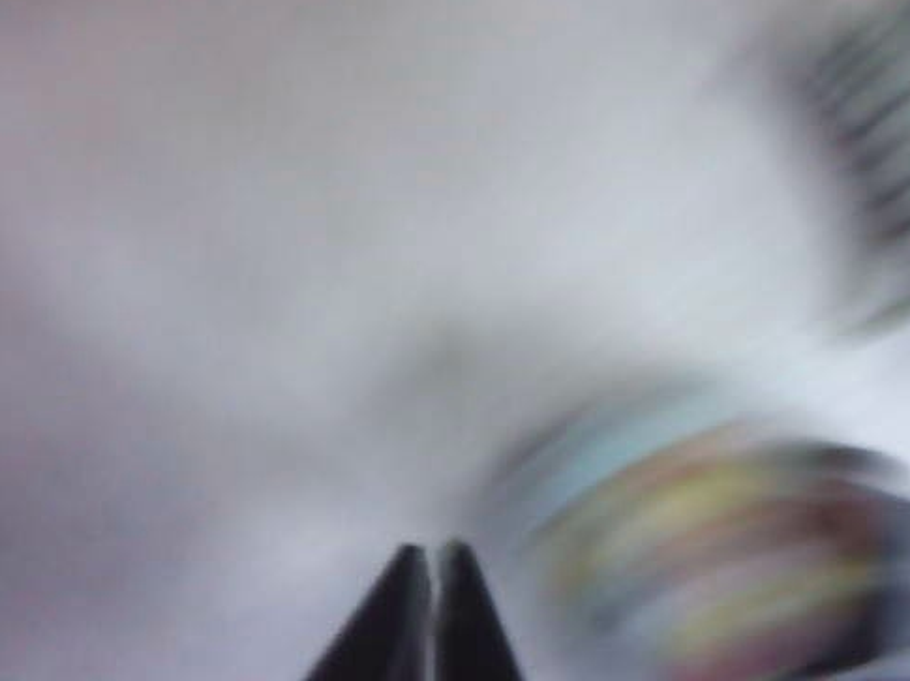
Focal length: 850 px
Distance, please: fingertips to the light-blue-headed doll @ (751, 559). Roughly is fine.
5 cm
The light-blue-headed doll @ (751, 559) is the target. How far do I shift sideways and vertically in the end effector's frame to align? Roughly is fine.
right by 4 cm, down by 2 cm
